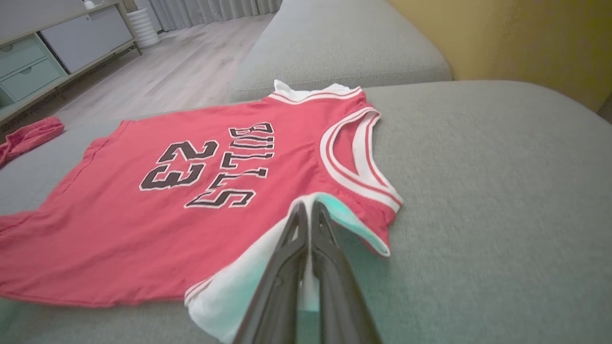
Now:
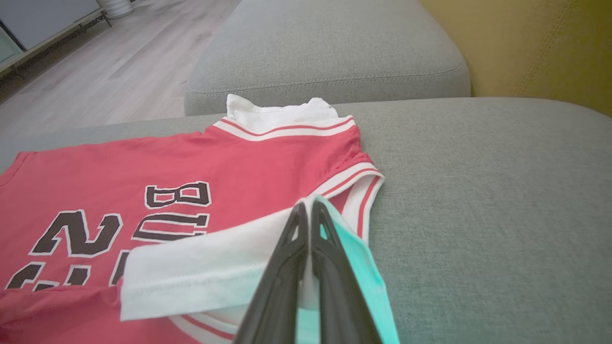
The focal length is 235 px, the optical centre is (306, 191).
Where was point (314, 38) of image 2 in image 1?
[329, 50]
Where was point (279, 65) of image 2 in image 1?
[303, 68]
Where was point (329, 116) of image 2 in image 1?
[345, 90]
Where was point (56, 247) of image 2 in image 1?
[176, 157]
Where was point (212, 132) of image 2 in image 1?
[267, 100]
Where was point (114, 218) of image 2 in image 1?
[213, 142]
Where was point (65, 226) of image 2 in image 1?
[179, 148]
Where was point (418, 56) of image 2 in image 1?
[409, 58]
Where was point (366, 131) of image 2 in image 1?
[370, 97]
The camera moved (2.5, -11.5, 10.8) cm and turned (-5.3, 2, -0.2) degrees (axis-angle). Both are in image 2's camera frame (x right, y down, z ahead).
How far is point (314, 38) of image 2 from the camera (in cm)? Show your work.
Match in image 1: (329, 50)
Lens distortion: small
Without the rotation = (329, 50) rotated by (5.3, -2, 0.2) degrees = (322, 19)
Disparity in y = 19 - 38 = -19 px
Pixels from centre = 19 - 191 = -172 px
Depth = (focal length × move down - pixels from centre × move ahead) / disparity = (235 × (-11.5) - (-172) × 10.8) / (-19) = (-2702.5 - (-1857.6)) / (-19) = -844.9 / (-19) = 44.5 cm
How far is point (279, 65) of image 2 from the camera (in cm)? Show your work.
Match in image 1: (303, 68)
Lens distortion: small
Without the rotation = (303, 68) rotated by (5.3, -2, 0.2) degrees = (295, 39)
Disparity in y = 39 - 65 = -26 px
Pixels from centre = 39 - 191 = -152 px
Depth = (focal length × move down - pixels from centre × move ahead) / disparity = (235 × (-11.5) - (-152) × 10.8) / (-26) = (-2702.5 - (-1641.6)) / (-26) = -1060.9 / (-26) = 40.8 cm
